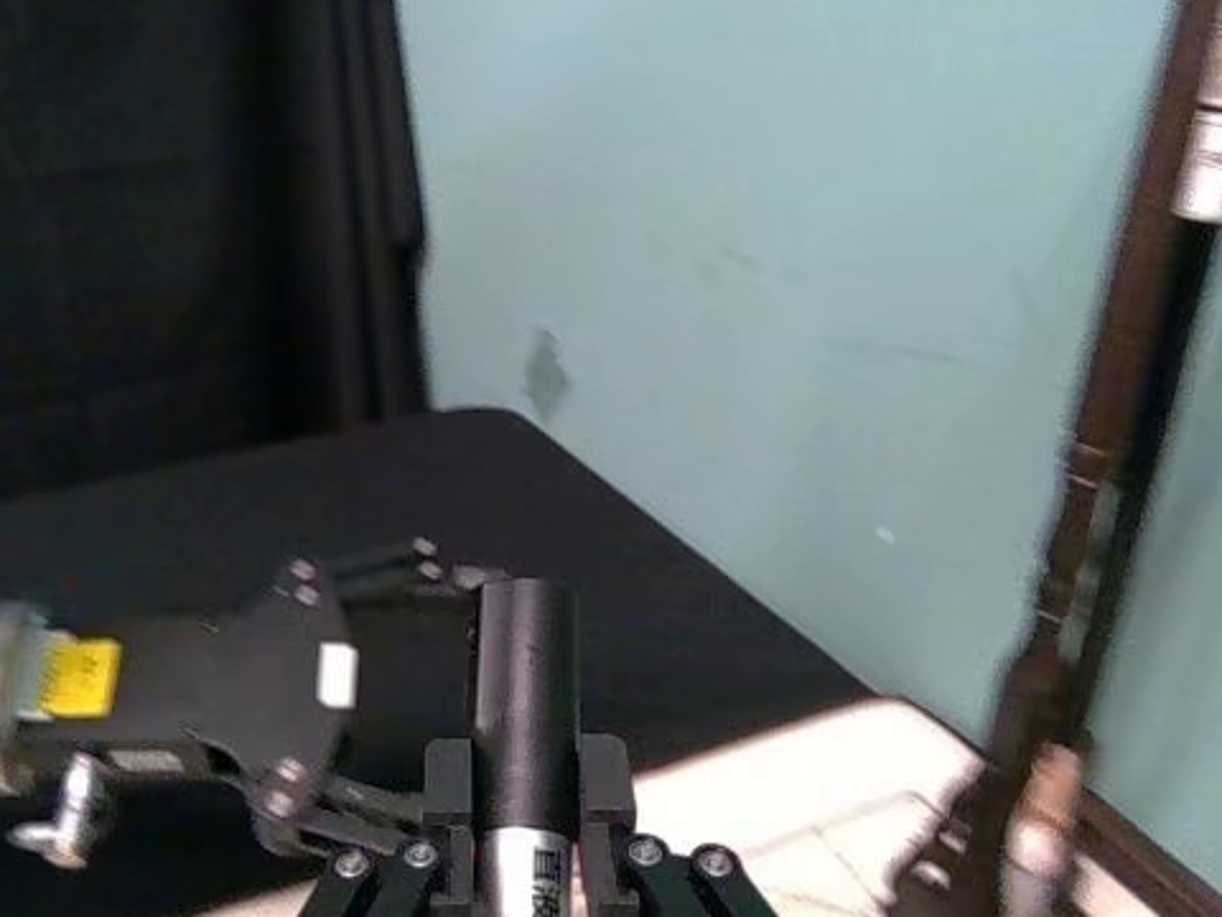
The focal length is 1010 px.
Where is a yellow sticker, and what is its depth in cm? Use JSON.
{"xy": [80, 681], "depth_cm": 29.1}
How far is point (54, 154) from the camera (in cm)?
76.0
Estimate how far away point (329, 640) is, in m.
0.309
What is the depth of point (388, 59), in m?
0.847
